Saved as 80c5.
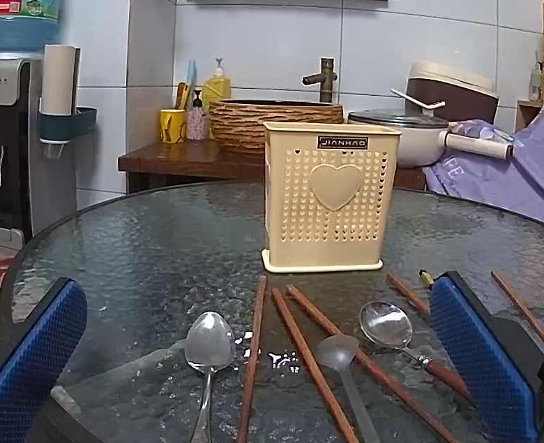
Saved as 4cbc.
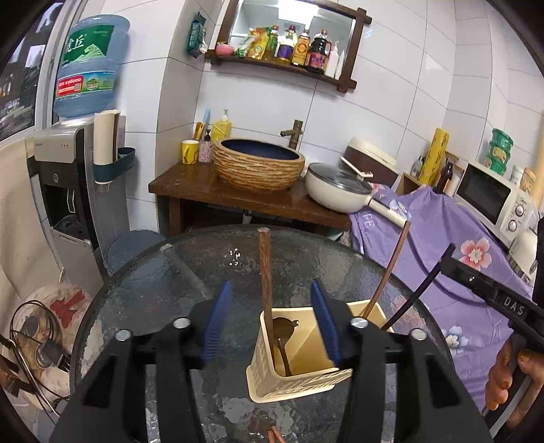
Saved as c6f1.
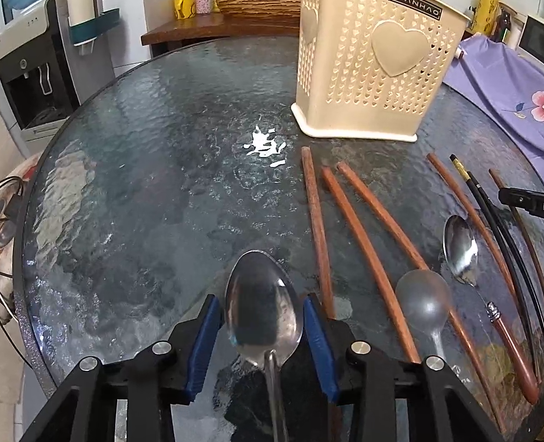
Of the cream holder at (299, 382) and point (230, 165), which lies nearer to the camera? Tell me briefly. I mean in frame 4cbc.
The nearer one is the cream holder at (299, 382).
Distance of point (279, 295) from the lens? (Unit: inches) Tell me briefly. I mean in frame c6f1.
4 inches.
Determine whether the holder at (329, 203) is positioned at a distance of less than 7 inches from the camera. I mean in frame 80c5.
no
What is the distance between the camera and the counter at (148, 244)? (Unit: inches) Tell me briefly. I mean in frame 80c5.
Maybe 21 inches.
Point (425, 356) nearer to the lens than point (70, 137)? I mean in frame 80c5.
yes
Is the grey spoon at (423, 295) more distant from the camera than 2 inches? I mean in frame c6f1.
yes
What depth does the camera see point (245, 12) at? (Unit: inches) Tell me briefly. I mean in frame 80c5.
The camera is 54 inches from point (245, 12).
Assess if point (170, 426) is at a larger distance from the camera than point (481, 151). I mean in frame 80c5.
no
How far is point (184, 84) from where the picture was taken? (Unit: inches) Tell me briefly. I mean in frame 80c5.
Around 55 inches.
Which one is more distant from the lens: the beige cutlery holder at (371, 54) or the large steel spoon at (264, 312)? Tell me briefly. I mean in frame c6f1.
The beige cutlery holder is the more distant one.
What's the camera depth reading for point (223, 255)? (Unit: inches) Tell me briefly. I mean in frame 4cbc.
18 inches.
